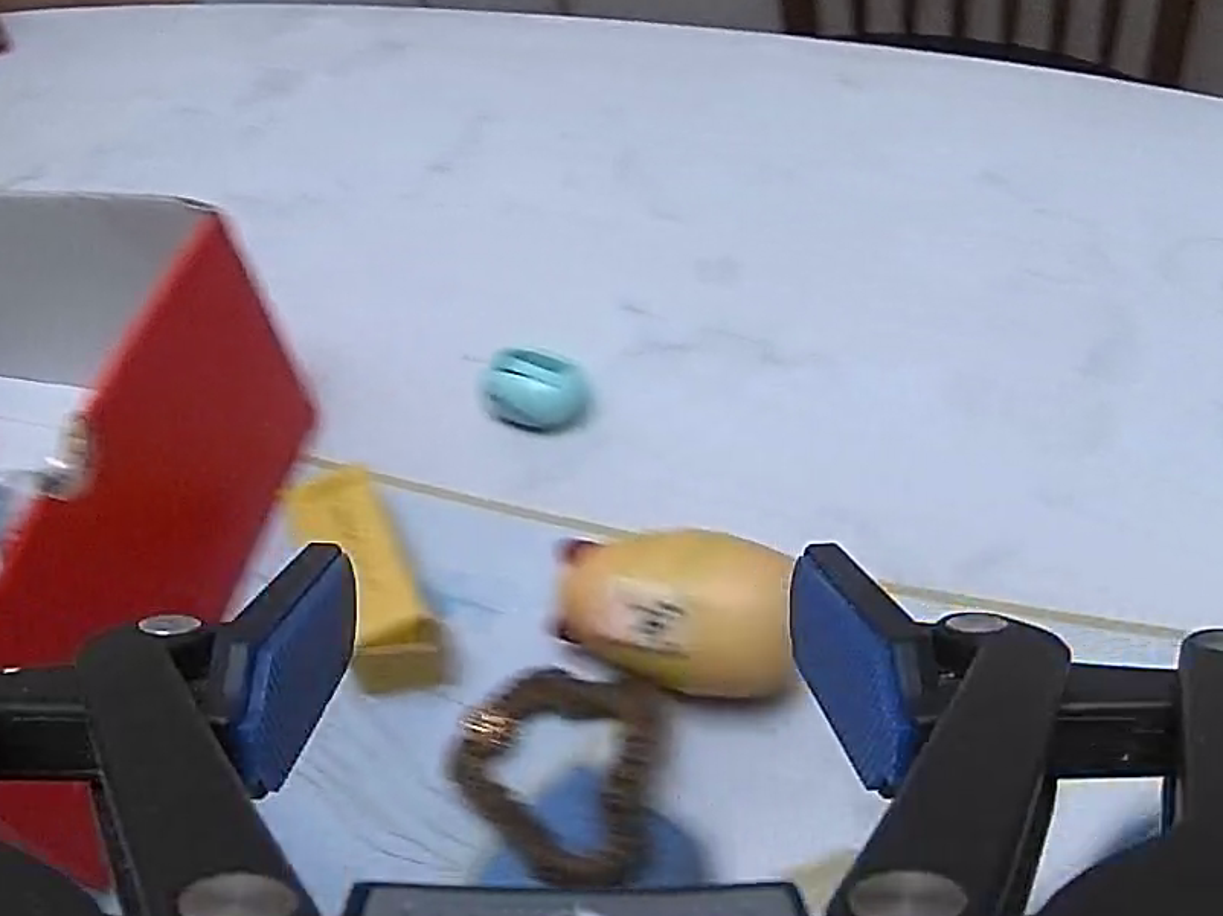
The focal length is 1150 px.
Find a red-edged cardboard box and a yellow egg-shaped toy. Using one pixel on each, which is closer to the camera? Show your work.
Red-edged cardboard box: at (199, 409), depth ~ 36.2 cm
Yellow egg-shaped toy: at (686, 614), depth ~ 30.7 cm
Comparison: 30.7 < 36.2
Closer to the camera: yellow egg-shaped toy
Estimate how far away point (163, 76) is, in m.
0.671
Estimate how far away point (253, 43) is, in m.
0.676
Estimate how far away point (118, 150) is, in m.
0.618
